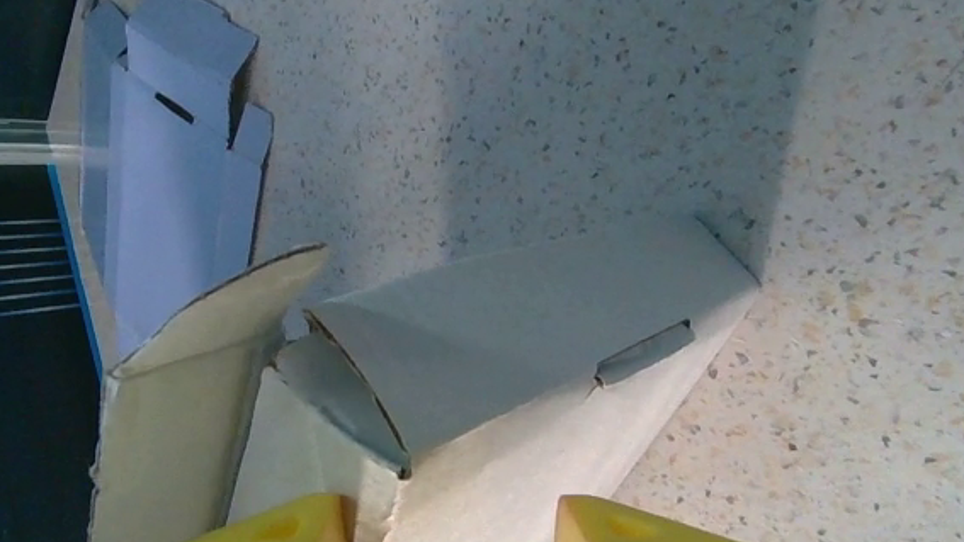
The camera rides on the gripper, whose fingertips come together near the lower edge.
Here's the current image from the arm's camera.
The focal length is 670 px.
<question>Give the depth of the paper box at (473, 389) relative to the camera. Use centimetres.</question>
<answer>Approximately 9.6 cm.</answer>
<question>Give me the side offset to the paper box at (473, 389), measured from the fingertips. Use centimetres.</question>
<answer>Maybe 0.3 cm to the right.</answer>
